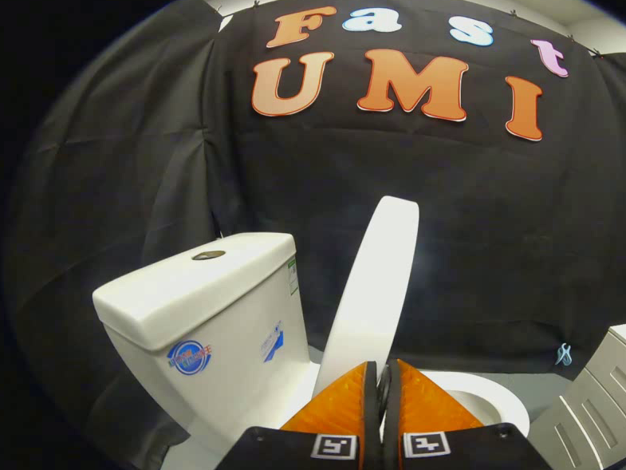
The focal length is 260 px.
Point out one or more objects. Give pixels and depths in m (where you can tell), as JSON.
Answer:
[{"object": "seat ring", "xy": [497, 399]}, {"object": "white toilet lid", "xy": [378, 282]}, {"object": "tank", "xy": [215, 314], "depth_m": 0.268}, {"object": "round flush button", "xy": [207, 255], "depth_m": 0.358}]

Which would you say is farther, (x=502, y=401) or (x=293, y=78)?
(x=293, y=78)

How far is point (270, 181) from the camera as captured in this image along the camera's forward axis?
43.26 inches

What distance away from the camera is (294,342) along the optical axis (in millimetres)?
467

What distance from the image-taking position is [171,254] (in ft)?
3.299

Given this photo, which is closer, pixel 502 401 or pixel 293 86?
pixel 502 401

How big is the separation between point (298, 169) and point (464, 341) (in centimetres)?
113.9

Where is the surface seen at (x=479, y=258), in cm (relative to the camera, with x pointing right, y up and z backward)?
(64.3, -9.8, -86.4)

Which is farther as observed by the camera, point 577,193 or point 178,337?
point 577,193

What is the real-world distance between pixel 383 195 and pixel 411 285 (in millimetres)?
430

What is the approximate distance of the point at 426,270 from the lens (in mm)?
946

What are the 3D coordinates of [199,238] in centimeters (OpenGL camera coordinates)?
(-52.9, -0.4, -113.1)

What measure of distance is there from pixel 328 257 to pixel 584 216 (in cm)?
116.7

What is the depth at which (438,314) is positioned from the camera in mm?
963

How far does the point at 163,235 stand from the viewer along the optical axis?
0.974 metres

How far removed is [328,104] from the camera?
0.940m

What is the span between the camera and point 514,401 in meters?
0.300

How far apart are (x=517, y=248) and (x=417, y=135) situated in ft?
2.143
